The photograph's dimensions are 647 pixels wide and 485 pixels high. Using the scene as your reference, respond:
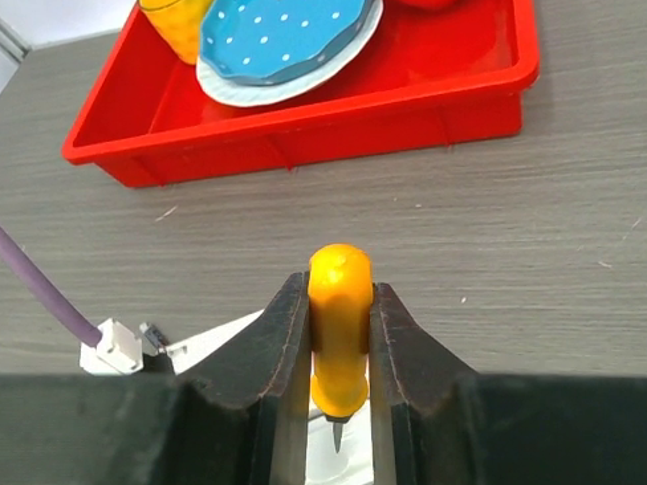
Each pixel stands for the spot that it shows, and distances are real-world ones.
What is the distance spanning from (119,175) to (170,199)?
0.181 feet

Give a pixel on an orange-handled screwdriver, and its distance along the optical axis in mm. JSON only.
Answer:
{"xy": [341, 309], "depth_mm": 117}

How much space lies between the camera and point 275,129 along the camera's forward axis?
1.355ft

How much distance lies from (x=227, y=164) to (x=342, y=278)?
39.5cm

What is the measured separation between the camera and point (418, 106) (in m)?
0.37

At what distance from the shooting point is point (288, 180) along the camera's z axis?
47.9 cm

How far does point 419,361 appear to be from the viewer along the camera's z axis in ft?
0.28

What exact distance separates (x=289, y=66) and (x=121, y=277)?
25.1 centimetres

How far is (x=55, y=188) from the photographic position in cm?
61.0

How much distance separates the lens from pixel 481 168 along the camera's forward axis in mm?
407

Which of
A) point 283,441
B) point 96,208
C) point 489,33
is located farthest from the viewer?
point 96,208

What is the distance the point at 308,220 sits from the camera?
0.45m

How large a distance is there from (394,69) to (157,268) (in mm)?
292

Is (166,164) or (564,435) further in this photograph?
(166,164)

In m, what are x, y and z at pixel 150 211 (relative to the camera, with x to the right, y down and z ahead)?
(-0.173, -0.032, 0.529)

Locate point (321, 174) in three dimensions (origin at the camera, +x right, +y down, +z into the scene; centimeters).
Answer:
(-0.1, -6.2, 46.7)

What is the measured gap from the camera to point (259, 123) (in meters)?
0.41

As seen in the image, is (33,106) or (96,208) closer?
(96,208)
